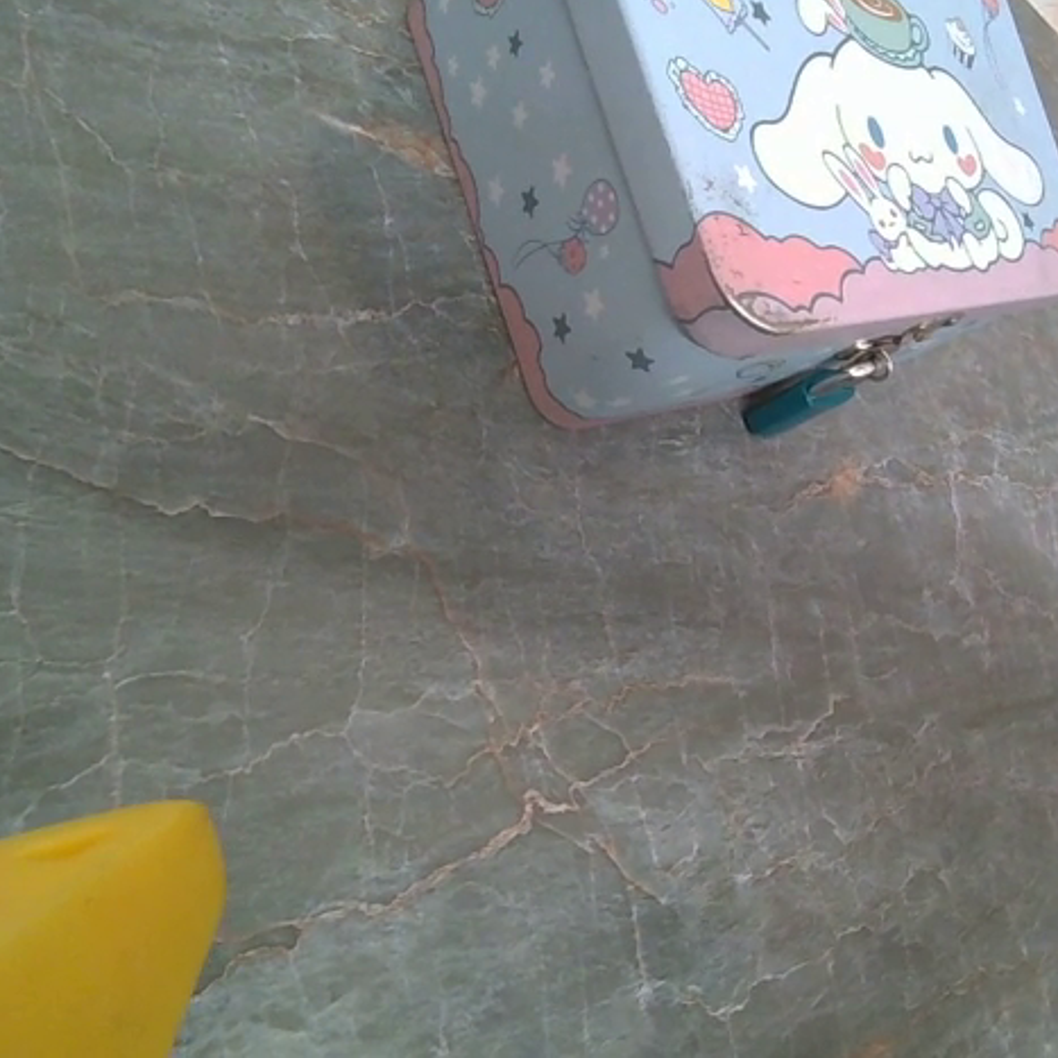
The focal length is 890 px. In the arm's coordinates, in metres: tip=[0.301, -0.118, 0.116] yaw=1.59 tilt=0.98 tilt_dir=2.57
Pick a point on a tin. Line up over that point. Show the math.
Tin: pixel (685, 175)
Where the gripper would land: (318, 825)
Gap right in the picture ≈ 0.030 m
Gap up in the picture ≈ 0.117 m
Picture right, in the arm's axes = (cos(yaw), sin(yaw)) = (cos(1.59), sin(1.59)) = (-0.019, 1.000)
Picture up, in the arm's axes = (-sin(yaw), cos(yaw)) = (-1.000, -0.019)
Move = gap right × picture right + gap up × picture up = 0.030 × (-0.019, 1.000) + 0.117 × (-1.000, -0.019) = (-0.118, 0.028) m
Goal = tip + move = (0.301, -0.118) + (-0.118, 0.028) = (0.183, -0.090) m
Length of the move = √((-0.118)² + 0.028²) = 0.121 m
Lined up before moving (within 0.02 m)? 0.121 ≥ 0.02, so no
